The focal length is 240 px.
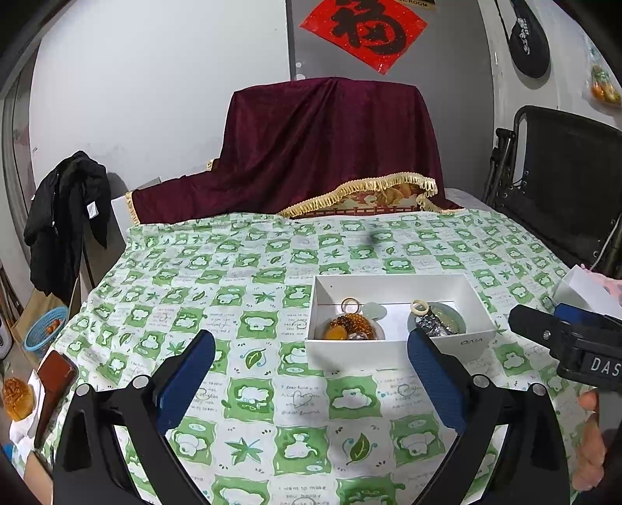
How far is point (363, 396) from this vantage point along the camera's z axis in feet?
0.604

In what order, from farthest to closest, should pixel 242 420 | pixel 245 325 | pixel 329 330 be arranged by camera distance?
pixel 245 325 → pixel 329 330 → pixel 242 420

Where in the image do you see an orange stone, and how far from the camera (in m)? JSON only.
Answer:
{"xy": [336, 333], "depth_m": 0.226}

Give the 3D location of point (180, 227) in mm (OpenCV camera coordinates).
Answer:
(-292, -82, 469)

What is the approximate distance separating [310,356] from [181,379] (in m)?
0.145

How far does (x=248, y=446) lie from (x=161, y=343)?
6.45 inches

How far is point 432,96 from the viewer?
600 mm

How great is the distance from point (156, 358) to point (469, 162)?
1.059m

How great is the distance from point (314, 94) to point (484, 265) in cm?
44.3

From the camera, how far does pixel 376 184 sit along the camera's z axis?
462mm

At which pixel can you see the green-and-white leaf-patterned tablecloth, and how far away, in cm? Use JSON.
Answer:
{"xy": [249, 400], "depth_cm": 18.4}

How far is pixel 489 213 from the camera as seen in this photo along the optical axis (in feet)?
1.629

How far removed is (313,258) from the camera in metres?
0.381

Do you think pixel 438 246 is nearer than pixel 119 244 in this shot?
Yes

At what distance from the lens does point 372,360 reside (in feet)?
0.646

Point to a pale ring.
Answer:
(350, 304)

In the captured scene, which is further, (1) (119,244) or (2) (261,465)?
(1) (119,244)

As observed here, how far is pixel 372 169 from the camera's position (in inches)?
17.94

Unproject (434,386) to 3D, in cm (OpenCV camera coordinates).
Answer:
(4.8, 4.8, 7.6)

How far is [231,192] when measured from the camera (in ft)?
1.473
